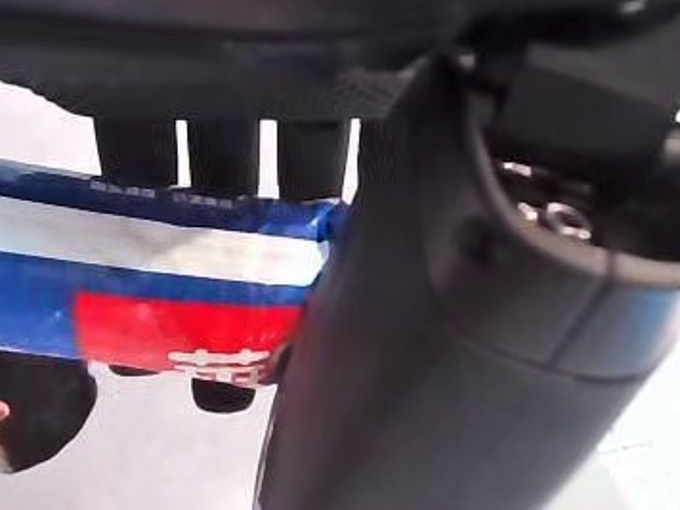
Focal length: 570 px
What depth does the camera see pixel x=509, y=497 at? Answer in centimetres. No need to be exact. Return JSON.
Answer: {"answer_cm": 7}
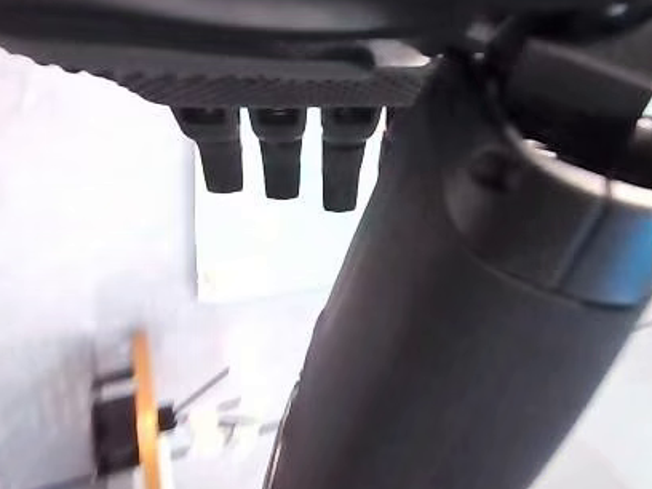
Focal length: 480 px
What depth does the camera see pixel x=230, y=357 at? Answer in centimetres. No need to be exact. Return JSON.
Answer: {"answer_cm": 55}
